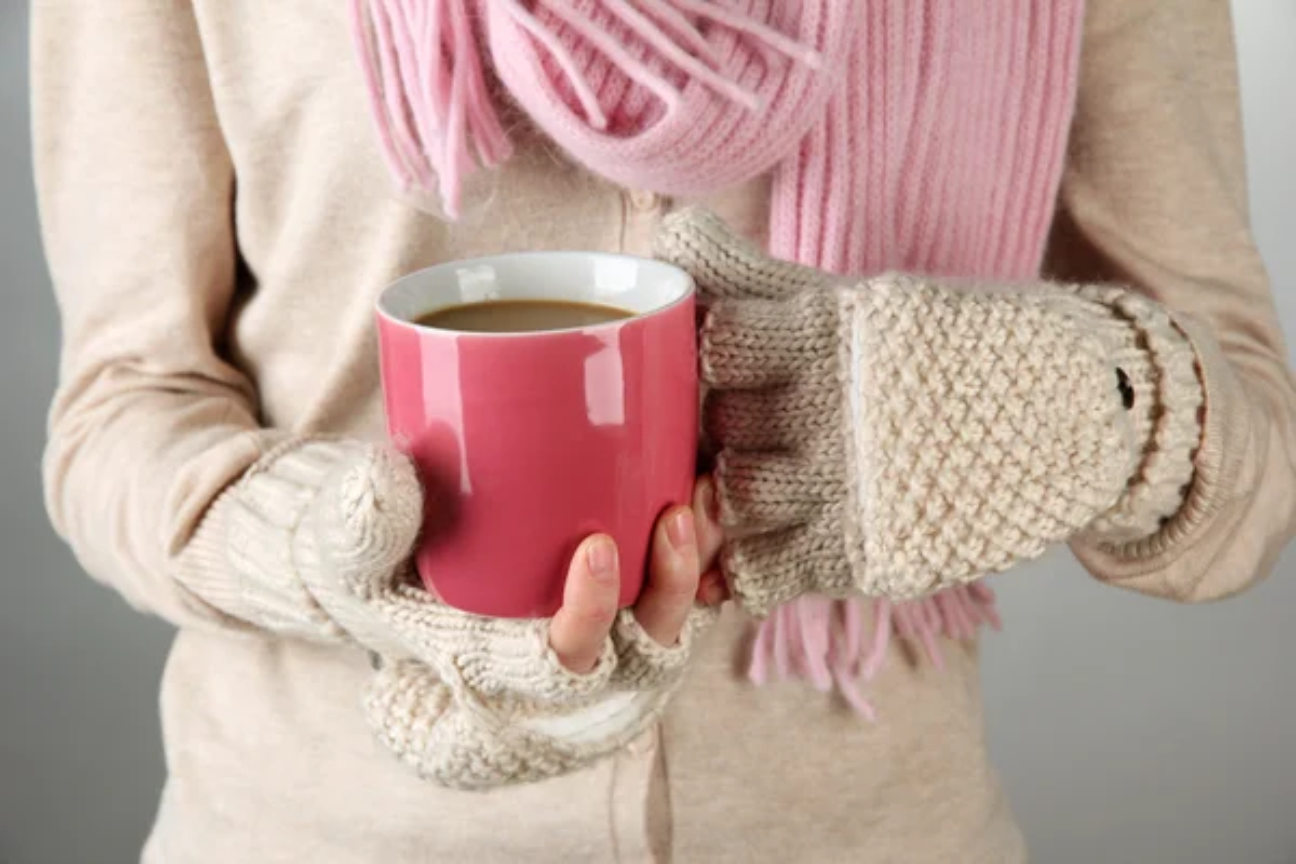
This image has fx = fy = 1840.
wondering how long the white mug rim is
Maybe 9.1 cm.
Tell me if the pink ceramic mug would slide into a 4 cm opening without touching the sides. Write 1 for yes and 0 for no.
0
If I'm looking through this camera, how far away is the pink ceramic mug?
Roughly 49.4 cm.
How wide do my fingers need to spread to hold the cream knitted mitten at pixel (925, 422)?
Just about 9.5 cm.
